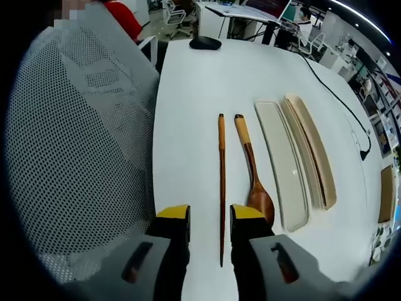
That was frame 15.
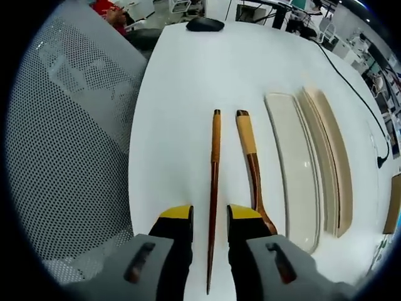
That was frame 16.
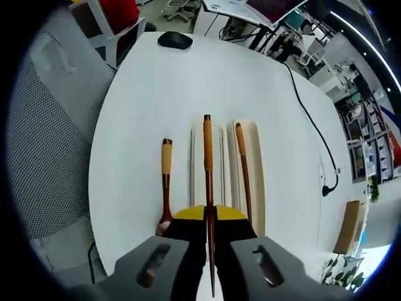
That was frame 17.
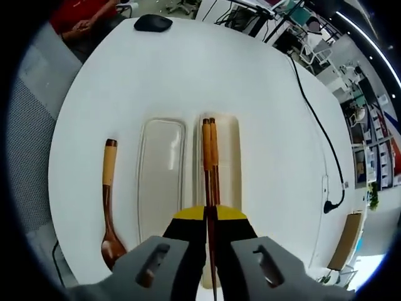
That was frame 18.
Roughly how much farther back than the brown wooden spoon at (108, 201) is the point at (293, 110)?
14.3 cm.

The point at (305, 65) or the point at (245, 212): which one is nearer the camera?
The point at (245, 212).

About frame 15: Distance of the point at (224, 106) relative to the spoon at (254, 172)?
12.6 cm.

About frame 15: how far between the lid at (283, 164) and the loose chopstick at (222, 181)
10.5 cm.

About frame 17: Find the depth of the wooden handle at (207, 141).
13.7 cm.

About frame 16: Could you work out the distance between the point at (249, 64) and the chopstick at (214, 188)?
21.0 cm.

